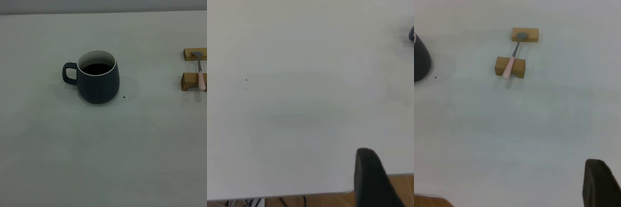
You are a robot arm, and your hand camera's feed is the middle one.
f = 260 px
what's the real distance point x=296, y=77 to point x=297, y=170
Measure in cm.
19.3
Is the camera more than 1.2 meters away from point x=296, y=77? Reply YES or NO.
NO
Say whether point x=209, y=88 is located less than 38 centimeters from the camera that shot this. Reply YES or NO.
NO
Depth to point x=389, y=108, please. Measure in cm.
52.1
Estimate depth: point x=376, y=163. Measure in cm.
10.7
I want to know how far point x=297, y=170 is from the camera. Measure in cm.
46.9
